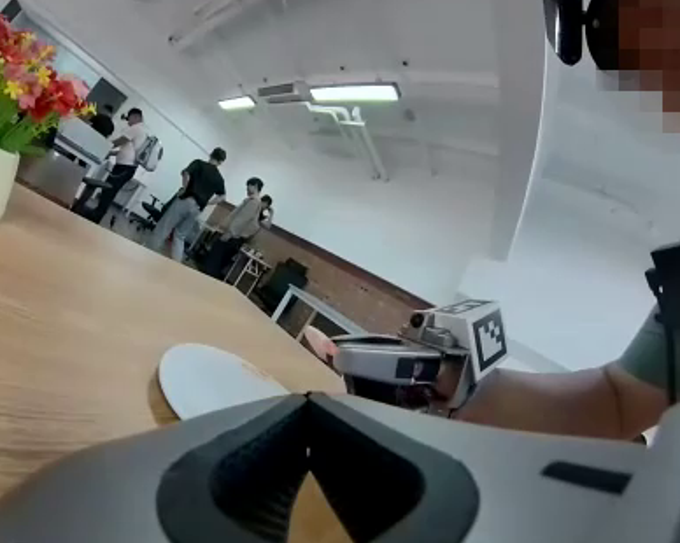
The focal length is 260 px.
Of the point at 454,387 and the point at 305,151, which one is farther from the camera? The point at 305,151.
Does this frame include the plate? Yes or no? Yes.
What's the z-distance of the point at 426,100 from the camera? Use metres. 2.71 meters.
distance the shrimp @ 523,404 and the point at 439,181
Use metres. I don't see any shrimp in this image.
